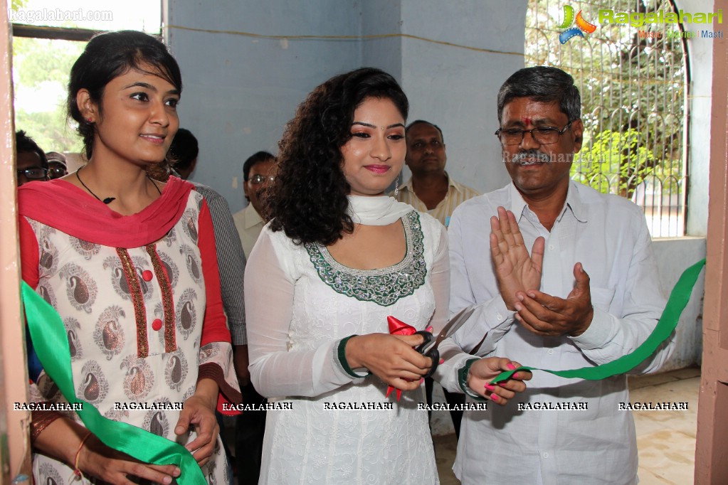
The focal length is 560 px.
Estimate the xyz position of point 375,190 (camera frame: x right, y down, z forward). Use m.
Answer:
(0.03, -0.16, 1.69)

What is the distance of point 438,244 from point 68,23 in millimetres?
3674

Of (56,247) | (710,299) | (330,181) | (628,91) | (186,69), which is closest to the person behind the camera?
(710,299)

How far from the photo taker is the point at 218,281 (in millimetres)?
1651

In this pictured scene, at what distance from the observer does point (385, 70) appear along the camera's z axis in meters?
4.46

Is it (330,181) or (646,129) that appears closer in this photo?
(330,181)

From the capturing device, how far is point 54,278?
130 centimetres

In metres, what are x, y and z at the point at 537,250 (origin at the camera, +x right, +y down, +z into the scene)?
(0.50, 0.02, 1.60)

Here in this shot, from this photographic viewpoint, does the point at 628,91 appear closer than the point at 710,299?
No

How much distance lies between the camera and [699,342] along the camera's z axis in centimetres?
600

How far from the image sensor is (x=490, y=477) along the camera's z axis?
67.3 inches

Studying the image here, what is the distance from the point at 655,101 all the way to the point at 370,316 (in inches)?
218

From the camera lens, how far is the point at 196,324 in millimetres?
1539

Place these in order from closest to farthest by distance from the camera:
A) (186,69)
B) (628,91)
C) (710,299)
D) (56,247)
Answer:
(710,299)
(56,247)
(186,69)
(628,91)

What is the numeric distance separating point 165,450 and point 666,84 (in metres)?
6.34

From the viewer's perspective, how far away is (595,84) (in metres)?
5.56

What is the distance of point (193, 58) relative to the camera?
427 cm

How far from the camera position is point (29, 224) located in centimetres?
127

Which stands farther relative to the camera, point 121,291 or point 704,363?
point 121,291

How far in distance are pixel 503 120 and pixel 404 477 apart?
1158mm

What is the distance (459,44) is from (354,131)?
3312 millimetres

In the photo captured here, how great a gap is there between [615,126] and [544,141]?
449cm

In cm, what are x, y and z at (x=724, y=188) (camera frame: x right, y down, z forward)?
(56, -8, 88)
